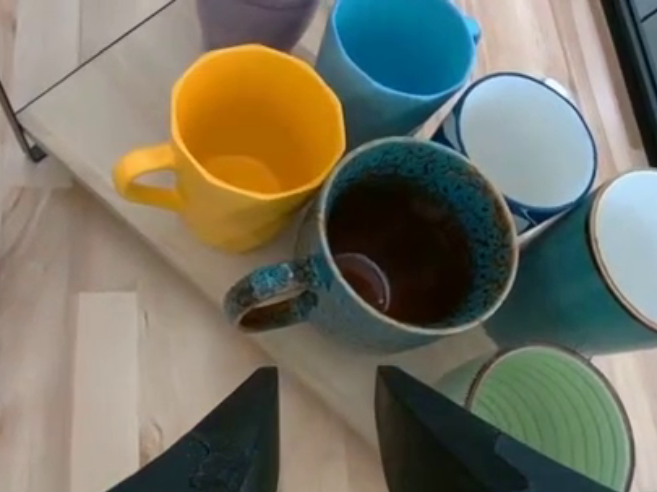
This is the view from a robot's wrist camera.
Suppose the right side of the image were blacked out. Would the part of the pale board located at (93,120) be hidden?
A. no
B. yes
A
Suppose the pale board located at (93,120) gets nudged to the left in the picture; would it end up more centred?
A. no
B. yes
A
